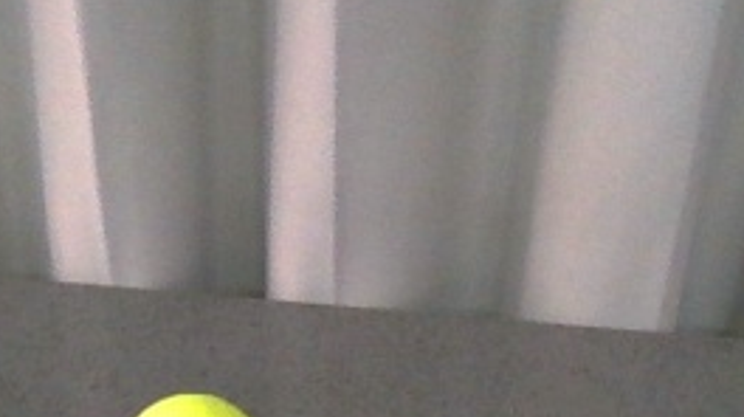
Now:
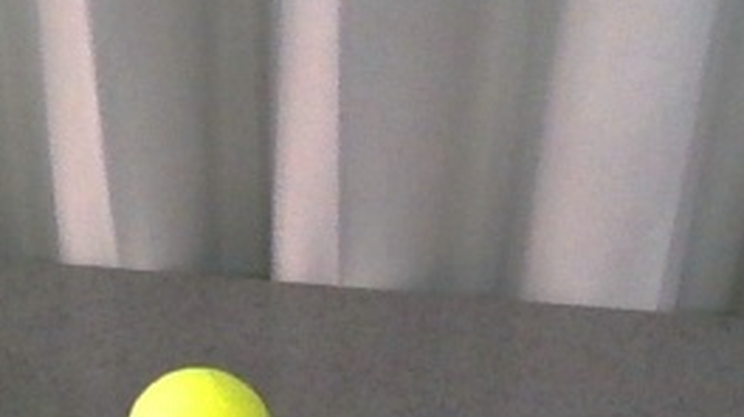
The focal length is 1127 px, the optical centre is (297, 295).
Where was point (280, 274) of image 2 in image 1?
[275, 293]
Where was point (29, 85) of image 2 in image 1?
[21, 101]
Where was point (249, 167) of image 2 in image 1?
[244, 184]
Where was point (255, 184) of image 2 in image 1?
[250, 201]
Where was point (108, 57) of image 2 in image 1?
[101, 73]
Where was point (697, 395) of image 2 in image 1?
out of view
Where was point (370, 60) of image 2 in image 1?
[367, 77]
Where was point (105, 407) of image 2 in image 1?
out of view
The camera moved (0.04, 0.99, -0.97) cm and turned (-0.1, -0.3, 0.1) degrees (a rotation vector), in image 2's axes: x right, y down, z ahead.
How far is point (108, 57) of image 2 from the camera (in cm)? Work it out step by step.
In image 1: (101, 73)
Lens distortion: small
Corrected for the turn = (101, 73) rotated by (0.1, 0.3, -0.1) degrees = (107, 71)
Shift in y = 71 - 57 = 14 px
Pixels from centre = 71 - 295 = -224 px
Depth = (focal length * move down - pixels from centre * move ahead) / shift = (1127 * 0.99 - (-224) * (-0.97)) / 14 = (1115.73 - 217.28) / 14 = 898.45 / 14 = 64.2 cm
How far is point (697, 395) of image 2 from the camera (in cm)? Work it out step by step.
In image 1: out of view, so can't triangulate
Depth ~ 62.5 cm
